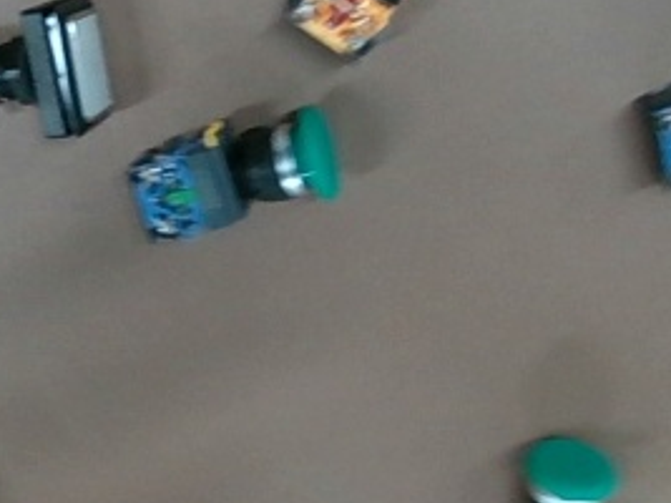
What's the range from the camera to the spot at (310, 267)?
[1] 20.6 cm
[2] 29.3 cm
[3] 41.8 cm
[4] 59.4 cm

3

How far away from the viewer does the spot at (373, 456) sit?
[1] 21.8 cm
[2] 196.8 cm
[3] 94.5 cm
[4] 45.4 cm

4

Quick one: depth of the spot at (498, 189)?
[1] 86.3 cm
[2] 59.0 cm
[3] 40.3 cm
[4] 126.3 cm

3

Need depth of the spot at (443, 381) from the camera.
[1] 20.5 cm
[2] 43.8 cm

2

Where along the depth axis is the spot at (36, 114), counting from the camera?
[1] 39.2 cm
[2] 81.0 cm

1

